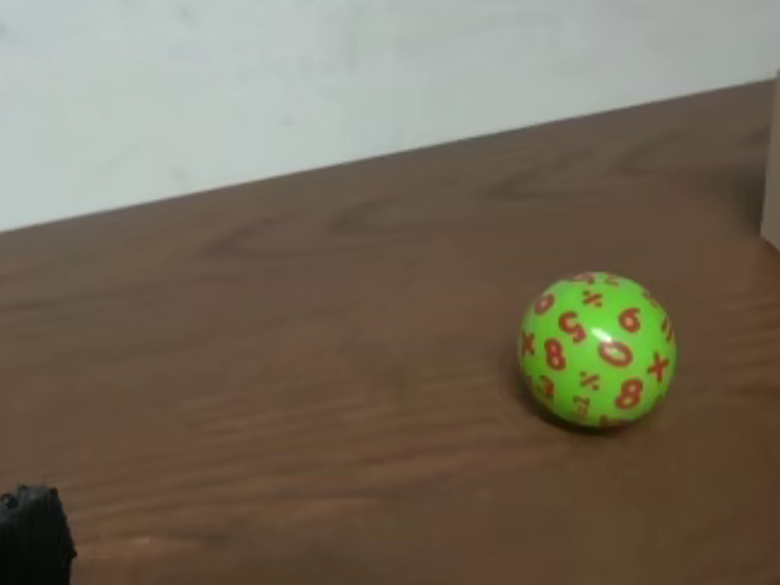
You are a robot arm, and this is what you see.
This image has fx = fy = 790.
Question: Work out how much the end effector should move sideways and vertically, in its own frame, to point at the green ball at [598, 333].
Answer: The gripper should go 7 cm right and 9 cm down.

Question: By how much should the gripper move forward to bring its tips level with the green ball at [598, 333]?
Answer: Roughly 19 cm.

